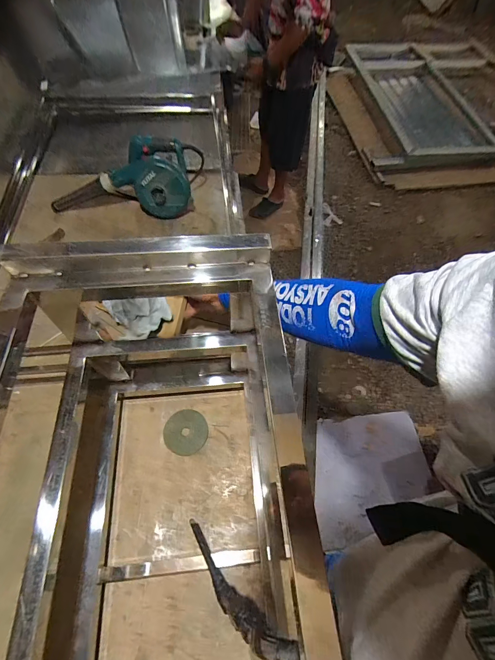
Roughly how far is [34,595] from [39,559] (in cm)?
3.2

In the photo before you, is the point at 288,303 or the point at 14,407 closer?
the point at 288,303

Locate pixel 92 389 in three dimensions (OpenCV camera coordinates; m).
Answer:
(-0.330, 0.128, 0.680)

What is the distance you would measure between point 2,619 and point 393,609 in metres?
0.595

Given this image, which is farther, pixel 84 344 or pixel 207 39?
pixel 207 39

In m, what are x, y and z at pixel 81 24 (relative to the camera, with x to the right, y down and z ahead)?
(-0.887, -1.632, 1.708)

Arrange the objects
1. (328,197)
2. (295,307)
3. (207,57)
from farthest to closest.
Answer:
(328,197), (207,57), (295,307)

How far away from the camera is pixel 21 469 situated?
1.971ft

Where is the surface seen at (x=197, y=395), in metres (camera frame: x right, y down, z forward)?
(-0.106, 0.139, 0.681)

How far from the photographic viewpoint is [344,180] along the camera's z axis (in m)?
2.397

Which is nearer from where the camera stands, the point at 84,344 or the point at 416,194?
the point at 84,344

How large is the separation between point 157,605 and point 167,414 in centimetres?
30.5

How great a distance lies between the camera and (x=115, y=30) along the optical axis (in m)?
1.754

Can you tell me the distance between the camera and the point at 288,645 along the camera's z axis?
0.325 metres

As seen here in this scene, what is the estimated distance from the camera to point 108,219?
0.877 meters

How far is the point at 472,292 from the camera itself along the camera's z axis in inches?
10.15

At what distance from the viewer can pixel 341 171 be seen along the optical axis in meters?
2.454

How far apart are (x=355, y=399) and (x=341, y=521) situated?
1.743ft

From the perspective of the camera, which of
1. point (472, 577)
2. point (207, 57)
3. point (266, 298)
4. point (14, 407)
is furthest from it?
point (207, 57)

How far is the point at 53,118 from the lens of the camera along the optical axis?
1.019 metres

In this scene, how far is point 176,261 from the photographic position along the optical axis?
1.208 ft

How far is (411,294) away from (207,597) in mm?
554

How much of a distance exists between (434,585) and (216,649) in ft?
1.349
